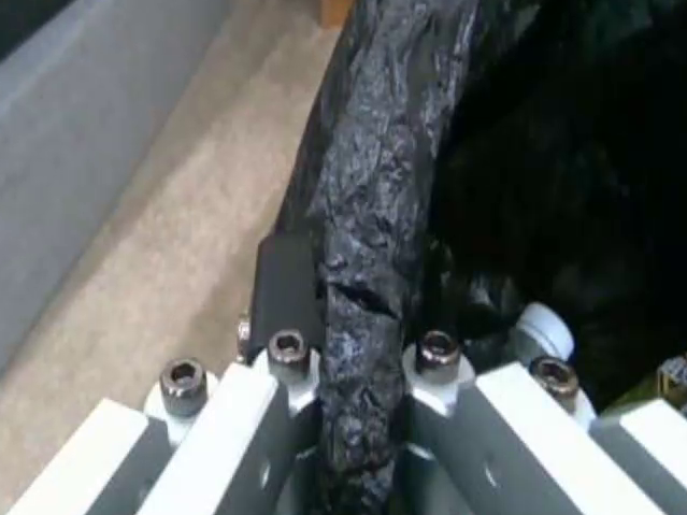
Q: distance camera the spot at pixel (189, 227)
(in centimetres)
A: approx. 57.3 centimetres
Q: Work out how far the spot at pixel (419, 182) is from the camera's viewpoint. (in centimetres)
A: approx. 11.1 centimetres
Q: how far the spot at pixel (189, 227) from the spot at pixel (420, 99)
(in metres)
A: approx. 0.497 metres
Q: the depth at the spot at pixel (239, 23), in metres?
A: approx. 0.773 metres
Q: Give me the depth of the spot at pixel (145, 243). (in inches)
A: approx. 21.9 inches
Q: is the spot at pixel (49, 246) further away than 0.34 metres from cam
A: yes
